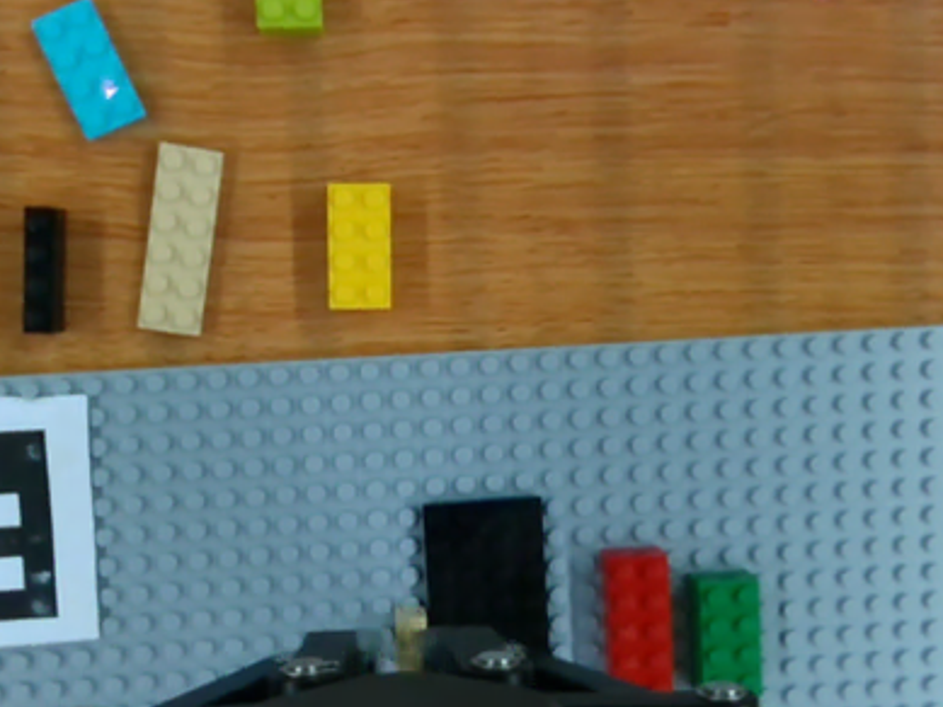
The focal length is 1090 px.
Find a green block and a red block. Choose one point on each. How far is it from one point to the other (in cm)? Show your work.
Green block: at (728, 628), depth ~ 28.9 cm
Red block: at (636, 618), depth ~ 28.8 cm
Difference across the image ~ 2.5 cm
Depth difference = 28.9 - 28.8 = 0.1 cm
Straight-line distance = sqrt(difference across the image**2 + depth difference**2) = sqrt(2.5**2 + 0.1**2) = 2.5 cm
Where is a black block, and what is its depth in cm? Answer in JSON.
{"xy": [488, 575], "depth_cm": 28.8}
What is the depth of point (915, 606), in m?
0.302
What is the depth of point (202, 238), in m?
0.281
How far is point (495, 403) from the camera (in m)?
0.290
